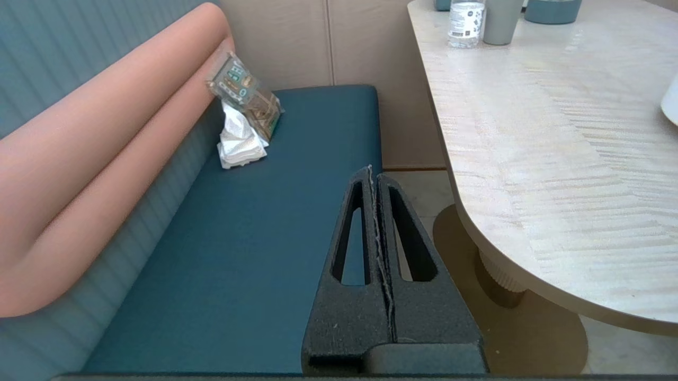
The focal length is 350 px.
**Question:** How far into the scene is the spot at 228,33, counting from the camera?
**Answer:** 120.9 cm or so.

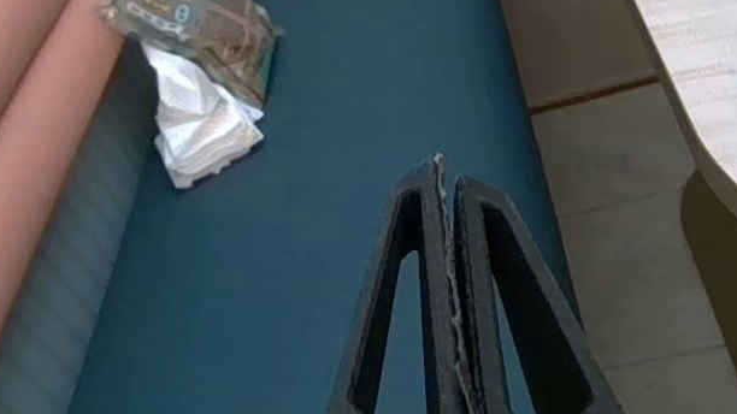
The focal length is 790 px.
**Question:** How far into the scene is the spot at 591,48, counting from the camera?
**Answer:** 166.1 cm or so.

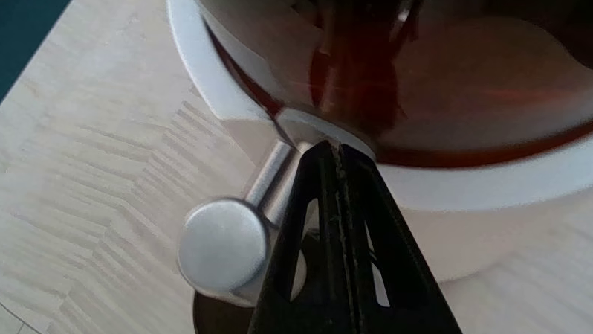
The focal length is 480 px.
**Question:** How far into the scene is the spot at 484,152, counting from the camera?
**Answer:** 14.5 cm or so.

